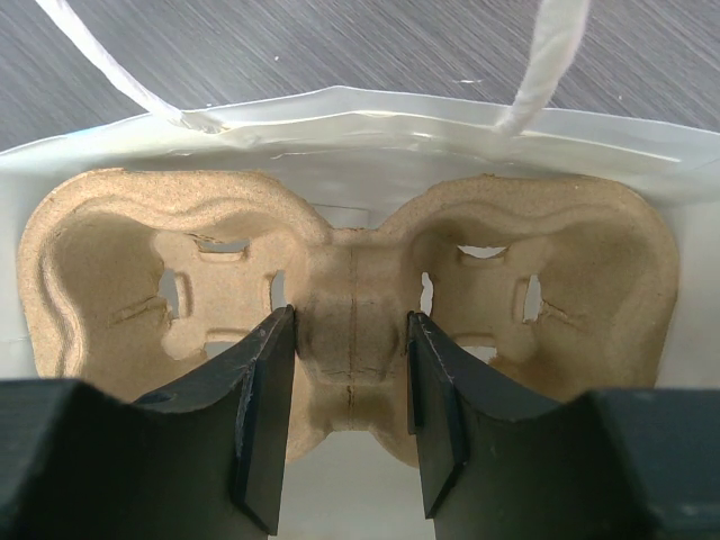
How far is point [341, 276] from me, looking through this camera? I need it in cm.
14 centimetres
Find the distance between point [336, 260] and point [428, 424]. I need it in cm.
6 centimetres
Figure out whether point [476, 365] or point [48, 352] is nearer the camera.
point [476, 365]
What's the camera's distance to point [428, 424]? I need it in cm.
12 centimetres
